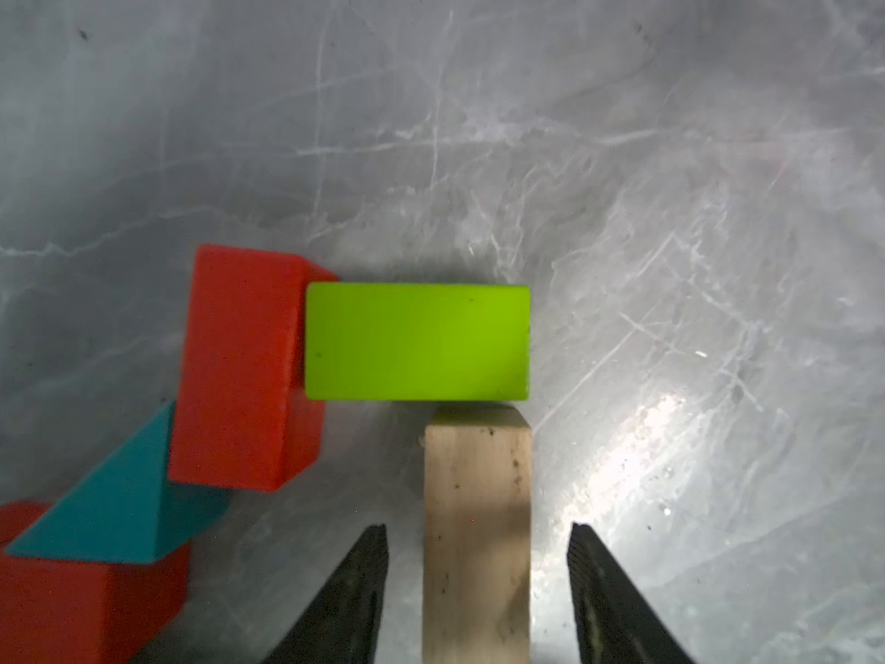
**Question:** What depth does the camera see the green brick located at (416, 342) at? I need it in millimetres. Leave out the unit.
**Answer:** 98

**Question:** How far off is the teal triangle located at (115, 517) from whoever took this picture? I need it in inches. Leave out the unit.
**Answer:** 3.8

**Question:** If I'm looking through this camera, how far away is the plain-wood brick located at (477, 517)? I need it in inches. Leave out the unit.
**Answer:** 3.5

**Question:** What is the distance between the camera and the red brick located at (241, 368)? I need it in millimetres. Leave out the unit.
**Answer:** 97

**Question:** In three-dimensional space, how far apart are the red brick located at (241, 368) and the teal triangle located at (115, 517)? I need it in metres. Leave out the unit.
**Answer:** 0.049

